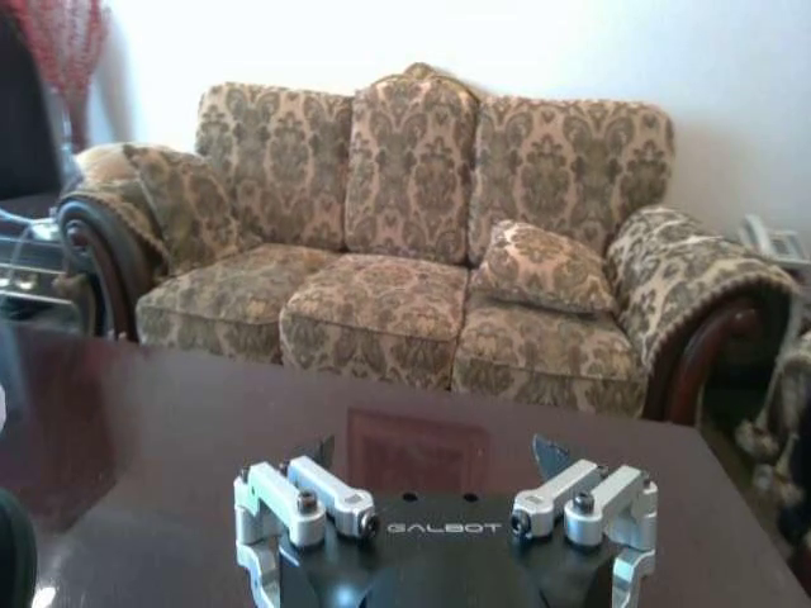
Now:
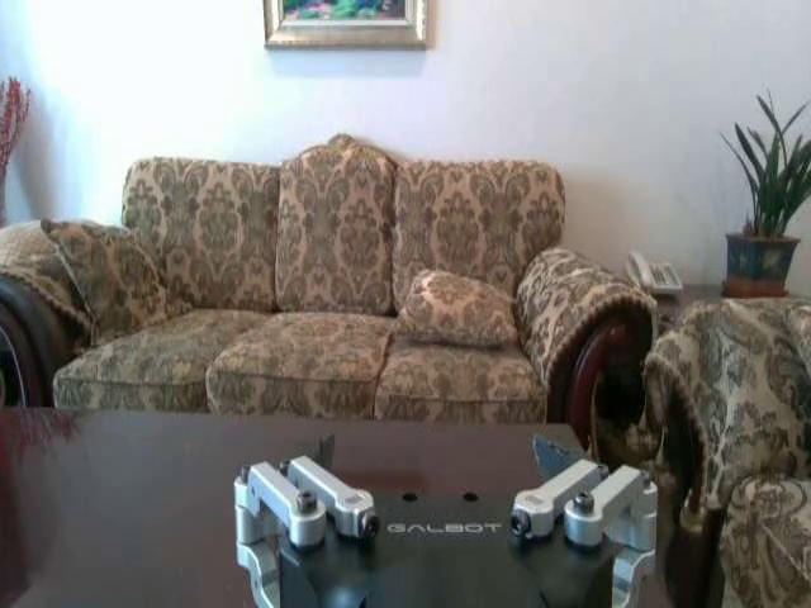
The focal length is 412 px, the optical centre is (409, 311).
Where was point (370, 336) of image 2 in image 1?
[446, 288]
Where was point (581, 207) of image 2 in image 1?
[687, 158]
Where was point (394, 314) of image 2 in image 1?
[468, 265]
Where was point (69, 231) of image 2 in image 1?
[148, 157]
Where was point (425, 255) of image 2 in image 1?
[506, 203]
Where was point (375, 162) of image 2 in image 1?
[456, 96]
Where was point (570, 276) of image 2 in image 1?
[685, 244]
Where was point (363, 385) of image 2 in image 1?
[442, 345]
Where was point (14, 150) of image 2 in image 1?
[95, 70]
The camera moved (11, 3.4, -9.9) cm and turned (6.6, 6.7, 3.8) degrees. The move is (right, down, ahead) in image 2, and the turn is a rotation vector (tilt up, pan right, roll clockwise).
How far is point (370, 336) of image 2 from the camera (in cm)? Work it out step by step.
Same point in image 1: (446, 288)
Lens distortion: small
Without the rotation = (446, 288) rotated by (-6.6, -6.7, -3.8) degrees = (398, 335)
Parallax in x = 398 - 370 = 28 px
Pixels from centre = 398 - 409 = -11 px
Depth = (focal length * move right - pixels from centre * move ahead) / parallax = (412 * 11 - (-11) * (-9.9)) / 28 = (4532 - 108.9) / 28 = 4423.1 / 28 = 158.0 cm
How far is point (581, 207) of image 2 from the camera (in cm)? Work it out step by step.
Same point in image 1: (687, 158)
Lens distortion: small, but non-square pixels can throw off triangulation
Depth by eye ≈ 210.4 cm
